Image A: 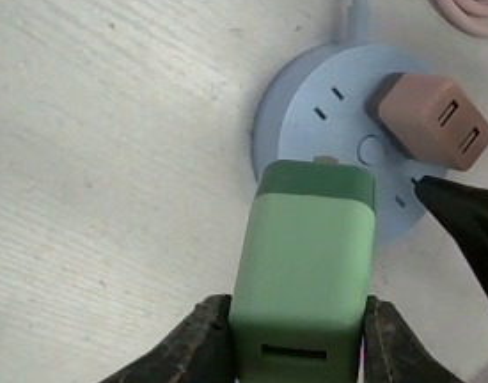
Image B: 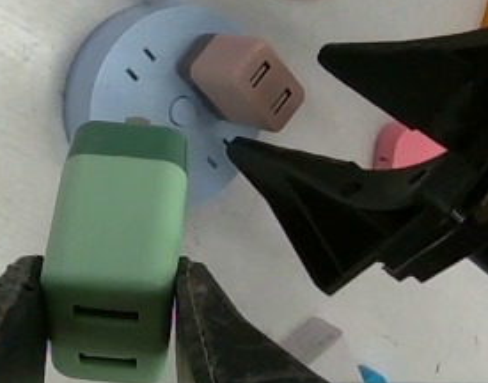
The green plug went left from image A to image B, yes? yes
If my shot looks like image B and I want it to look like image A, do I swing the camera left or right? left
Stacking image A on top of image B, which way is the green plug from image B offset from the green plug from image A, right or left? left
